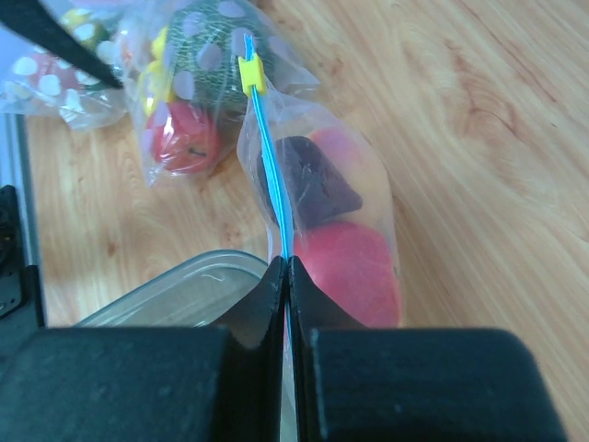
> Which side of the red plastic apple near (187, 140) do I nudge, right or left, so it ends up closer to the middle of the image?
Left
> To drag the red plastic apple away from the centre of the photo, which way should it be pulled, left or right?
Left
